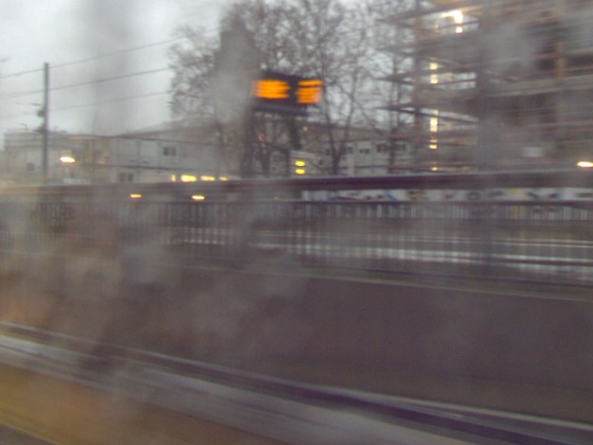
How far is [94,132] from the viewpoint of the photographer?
1837 inches

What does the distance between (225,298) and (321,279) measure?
1951mm

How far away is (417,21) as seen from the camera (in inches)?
2188

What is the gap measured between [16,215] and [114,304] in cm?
428

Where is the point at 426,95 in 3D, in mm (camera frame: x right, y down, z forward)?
(8889, -8391, 54636)

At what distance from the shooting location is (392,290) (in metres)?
10.1

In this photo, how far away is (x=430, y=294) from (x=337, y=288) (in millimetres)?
1499

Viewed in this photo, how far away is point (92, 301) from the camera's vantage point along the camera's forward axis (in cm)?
1473

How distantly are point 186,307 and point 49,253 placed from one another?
613cm

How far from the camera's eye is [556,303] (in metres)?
8.48

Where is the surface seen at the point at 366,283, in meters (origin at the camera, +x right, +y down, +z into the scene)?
(0.89, 0.74, 10.31)

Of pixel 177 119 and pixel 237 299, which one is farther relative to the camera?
pixel 177 119

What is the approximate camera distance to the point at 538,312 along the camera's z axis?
8.72 m

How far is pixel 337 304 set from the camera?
35.1ft

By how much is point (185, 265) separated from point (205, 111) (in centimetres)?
4769

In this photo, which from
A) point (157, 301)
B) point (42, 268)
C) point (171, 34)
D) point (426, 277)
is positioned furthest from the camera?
point (171, 34)

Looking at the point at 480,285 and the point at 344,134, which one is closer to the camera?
the point at 480,285

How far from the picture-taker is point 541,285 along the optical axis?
9.51 metres

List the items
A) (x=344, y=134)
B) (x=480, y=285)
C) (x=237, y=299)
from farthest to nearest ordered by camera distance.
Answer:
1. (x=344, y=134)
2. (x=237, y=299)
3. (x=480, y=285)

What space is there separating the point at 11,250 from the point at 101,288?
5.85 m

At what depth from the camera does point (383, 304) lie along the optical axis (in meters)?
10.1

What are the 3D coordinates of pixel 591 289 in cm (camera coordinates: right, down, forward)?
(335, 74, 917)

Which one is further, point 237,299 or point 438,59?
point 438,59
